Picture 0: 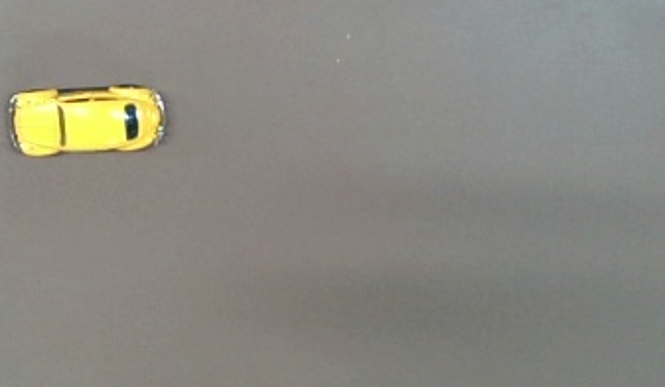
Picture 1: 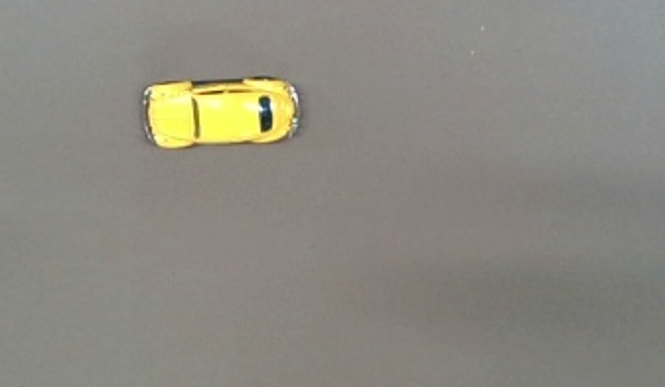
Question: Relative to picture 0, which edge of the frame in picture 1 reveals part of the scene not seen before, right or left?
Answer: left

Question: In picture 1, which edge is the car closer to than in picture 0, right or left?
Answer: right

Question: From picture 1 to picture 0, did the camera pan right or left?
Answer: right

